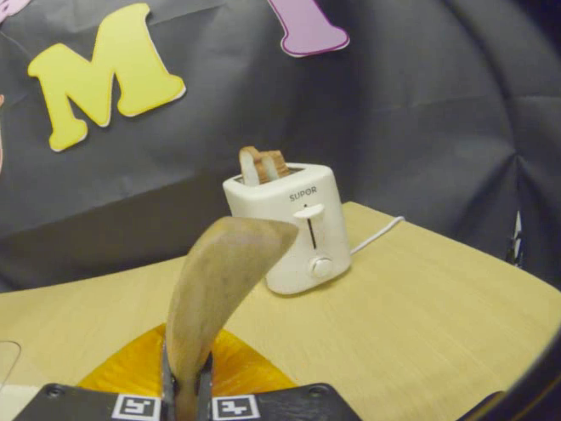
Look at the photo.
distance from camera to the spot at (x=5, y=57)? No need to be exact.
Around 0.39 metres
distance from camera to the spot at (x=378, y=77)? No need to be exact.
Around 0.53 metres
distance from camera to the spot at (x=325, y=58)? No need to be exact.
Around 0.50 metres
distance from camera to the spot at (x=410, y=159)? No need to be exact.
Around 0.59 metres
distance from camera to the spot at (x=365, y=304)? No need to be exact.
Around 0.32 metres
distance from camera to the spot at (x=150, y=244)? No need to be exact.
Around 0.59 metres
